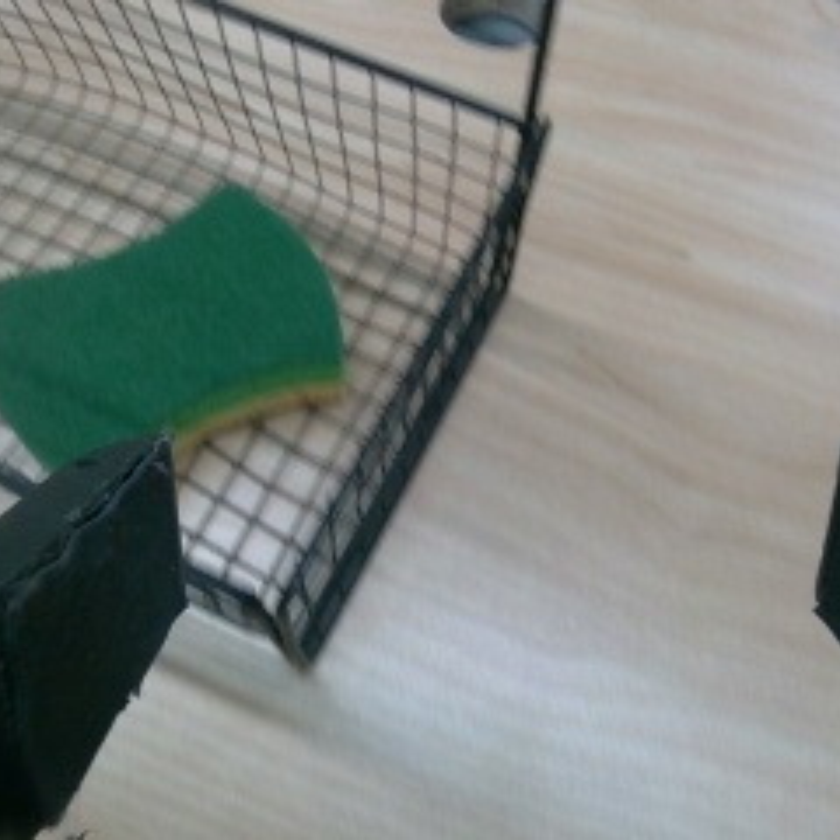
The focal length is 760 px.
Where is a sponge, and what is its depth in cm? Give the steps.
Location: (162, 330)
Endpoints: (0, 408), (325, 269)
Size in pixels = √((325 - 0)² + (408 - 269)²) = 353 px
Real size ≈ 10.0 cm
Distance = focal length · real size / size in pixels = 760 · 10.0 / 353 = 21.5 cm
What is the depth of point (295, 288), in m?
0.229
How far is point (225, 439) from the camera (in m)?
0.235
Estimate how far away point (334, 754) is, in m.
0.197
